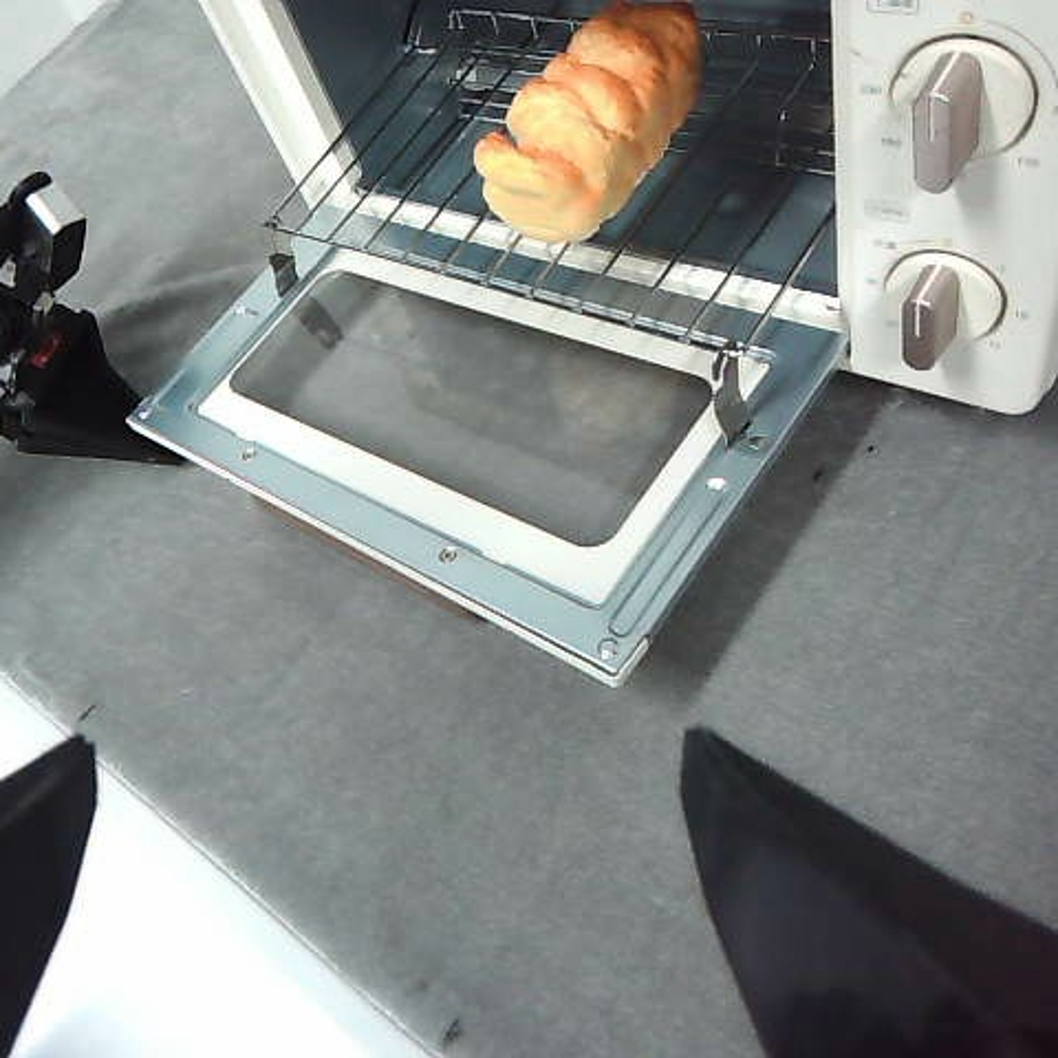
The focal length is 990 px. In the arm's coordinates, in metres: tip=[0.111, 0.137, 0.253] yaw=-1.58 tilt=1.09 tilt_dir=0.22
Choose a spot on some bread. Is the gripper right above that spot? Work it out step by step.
Bread: at (591, 122)
Going straight down, the gripper lands: below the picture
Gap right in the picture ≈ 0.036 m
Gap up in the picture ≈ 0.296 m
Picture right, in the arm's axes = (cos(yaw), sin(yaw)) = (cos(-1.58), sin(-1.58)) = (-0.009, -1.000)
Picture up, in the arm's axes = (-sin(yaw), cos(yaw)) = (1.000, -0.009)
Move = gap right × picture right + gap up × picture up = 0.036 × (-0.009, -1.000) + 0.296 × (1.000, -0.009) = (0.296, -0.039) m
Goal = tip + move = (0.111, 0.137) + (0.296, -0.039) = (0.407, 0.098) m
Length of the move = √(0.296² + (-0.039)²) = 0.299 m
Lined up (within 0.02 m)? 0.299 ≥ 0.02, so no
